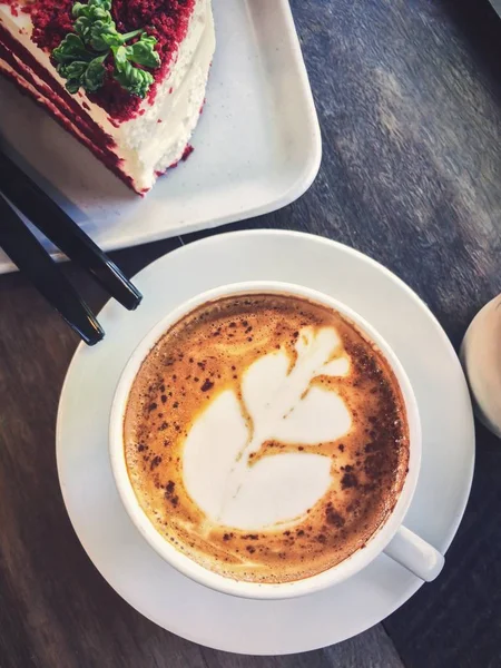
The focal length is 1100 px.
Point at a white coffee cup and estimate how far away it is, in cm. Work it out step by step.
Position in the image: (346, 568)
Endpoints: (129, 364), (436, 575)
Size in the image = √((436 − 129)² + (575 − 364)²) = 373 px
Actual size ≈ 12.6 cm
Depth = focal length × actual size / size in the image = 1100 × 12.6 / 373 = 37.2 cm
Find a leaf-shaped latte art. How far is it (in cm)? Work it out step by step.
Position in the image: (268, 421)
Endpoints: (215, 521), (335, 332)
Size in the image = √((335 − 215)² + (521 − 332)²) = 224 px
Actual size ≈ 7.9 cm
Depth = focal length × actual size / size in the image = 1100 × 7.9 / 224 = 38.8 cm
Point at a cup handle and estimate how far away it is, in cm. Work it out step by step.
Position in the image: (415, 554)
Endpoints: (393, 538), (439, 572)
Size in the image = √((439 − 393)² + (572 − 538)²) = 57 px
Actual size ≈ 1.9 cm
Depth = focal length × actual size / size in the image = 1100 × 1.9 / 57 = 36.7 cm
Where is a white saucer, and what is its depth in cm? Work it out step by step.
Position in the image: (137, 554)
Endpoints: (150, 618), (381, 267)
Size in the image = √((381 − 150)² + (618 − 267)²) = 420 px
Actual size ≈ 14.9 cm
Depth = focal length × actual size / size in the image = 1100 × 14.9 / 420 = 39.0 cm
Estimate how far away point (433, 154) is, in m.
0.43
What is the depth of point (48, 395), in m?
0.41
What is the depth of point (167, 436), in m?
0.39
